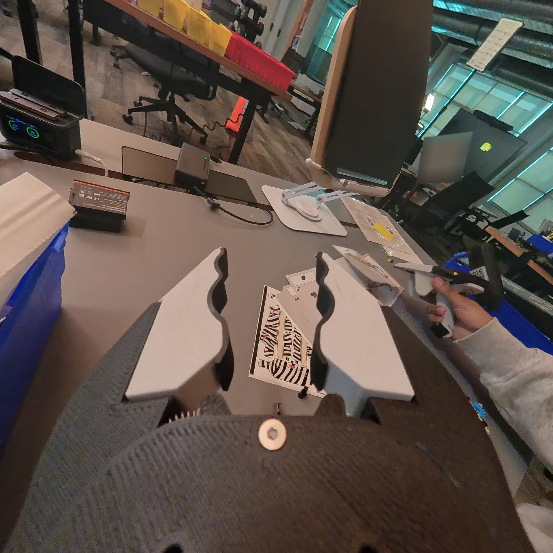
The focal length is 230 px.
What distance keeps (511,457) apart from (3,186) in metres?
0.642

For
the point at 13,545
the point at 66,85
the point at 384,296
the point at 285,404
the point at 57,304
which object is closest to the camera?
the point at 13,545

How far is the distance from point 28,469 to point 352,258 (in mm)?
542

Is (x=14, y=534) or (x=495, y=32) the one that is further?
(x=495, y=32)

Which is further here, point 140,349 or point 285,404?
point 285,404

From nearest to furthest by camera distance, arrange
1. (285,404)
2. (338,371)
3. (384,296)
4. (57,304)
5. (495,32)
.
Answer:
(338,371) < (57,304) < (285,404) < (384,296) < (495,32)

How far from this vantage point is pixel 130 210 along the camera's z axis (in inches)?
13.13

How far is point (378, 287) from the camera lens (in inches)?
20.39

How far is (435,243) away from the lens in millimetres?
3842

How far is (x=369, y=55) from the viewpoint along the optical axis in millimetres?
347

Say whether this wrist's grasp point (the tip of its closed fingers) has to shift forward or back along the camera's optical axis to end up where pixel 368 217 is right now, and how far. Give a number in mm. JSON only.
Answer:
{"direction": "forward", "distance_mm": 670}

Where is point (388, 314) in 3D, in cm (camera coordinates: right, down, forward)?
(4.2, 1.4, 8.8)

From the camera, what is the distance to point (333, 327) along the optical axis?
3.23 inches

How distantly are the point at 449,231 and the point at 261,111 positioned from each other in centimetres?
423.3

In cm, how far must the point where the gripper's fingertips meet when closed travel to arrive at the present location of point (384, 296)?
43.5

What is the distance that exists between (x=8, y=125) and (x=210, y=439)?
47.5 cm

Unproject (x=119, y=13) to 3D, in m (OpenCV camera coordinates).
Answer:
(-0.723, -1.206, 1.066)

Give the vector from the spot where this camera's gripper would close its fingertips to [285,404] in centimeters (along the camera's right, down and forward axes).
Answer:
(1.0, 15.5, 10.3)

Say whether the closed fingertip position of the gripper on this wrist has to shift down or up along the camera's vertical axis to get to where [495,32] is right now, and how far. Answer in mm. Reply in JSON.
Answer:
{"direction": "up", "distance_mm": 2087}

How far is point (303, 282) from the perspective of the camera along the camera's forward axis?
407mm

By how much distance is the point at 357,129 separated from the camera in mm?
391

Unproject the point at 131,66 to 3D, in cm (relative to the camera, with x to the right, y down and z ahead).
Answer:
(-170.3, -245.5, 271.9)

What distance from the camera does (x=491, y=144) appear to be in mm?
4824

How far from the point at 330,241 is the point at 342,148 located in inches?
8.73

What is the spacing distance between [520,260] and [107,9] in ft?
8.292

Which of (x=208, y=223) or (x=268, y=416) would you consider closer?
(x=268, y=416)

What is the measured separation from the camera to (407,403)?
6.0 centimetres
